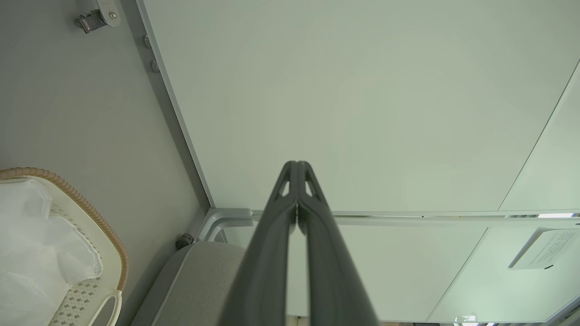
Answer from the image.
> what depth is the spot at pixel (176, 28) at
That's 56.4 cm.
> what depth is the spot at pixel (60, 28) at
That's 41.5 cm.
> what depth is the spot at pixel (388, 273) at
That's 108.8 cm.
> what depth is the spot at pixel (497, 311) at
That's 124.1 cm.
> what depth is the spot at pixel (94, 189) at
That's 49.7 cm.
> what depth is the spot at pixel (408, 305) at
That's 126.9 cm.
